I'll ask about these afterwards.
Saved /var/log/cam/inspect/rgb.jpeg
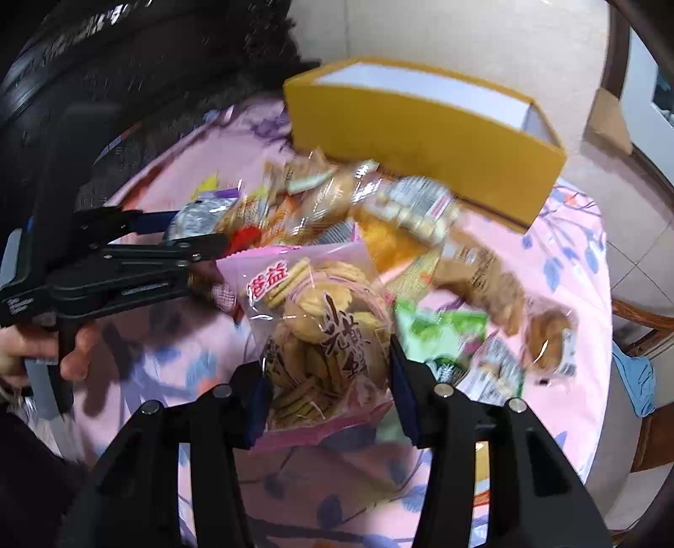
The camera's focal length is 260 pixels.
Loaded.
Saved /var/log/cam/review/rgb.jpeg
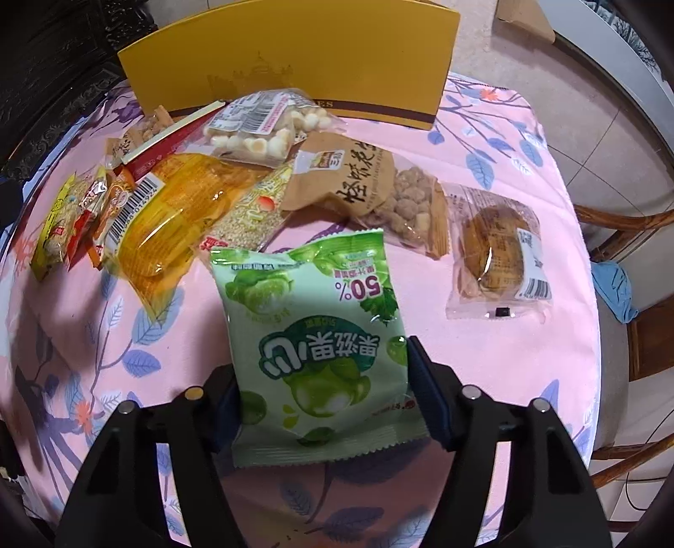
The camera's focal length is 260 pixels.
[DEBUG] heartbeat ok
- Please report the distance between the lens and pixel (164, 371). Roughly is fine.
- ~11 centimeters
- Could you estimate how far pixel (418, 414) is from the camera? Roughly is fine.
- ~10 centimeters
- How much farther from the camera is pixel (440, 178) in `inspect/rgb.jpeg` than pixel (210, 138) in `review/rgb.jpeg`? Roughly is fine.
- 12 centimeters
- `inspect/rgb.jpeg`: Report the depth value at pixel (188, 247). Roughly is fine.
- ~14 centimeters
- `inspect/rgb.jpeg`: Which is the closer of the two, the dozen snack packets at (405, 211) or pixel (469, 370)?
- Pixel (469, 370)
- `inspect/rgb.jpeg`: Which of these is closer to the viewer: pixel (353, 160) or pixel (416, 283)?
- Pixel (416, 283)
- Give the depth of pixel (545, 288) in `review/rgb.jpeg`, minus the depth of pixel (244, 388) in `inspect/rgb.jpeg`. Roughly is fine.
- 4 centimeters
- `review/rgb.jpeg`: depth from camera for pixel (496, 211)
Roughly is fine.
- ~13 centimeters
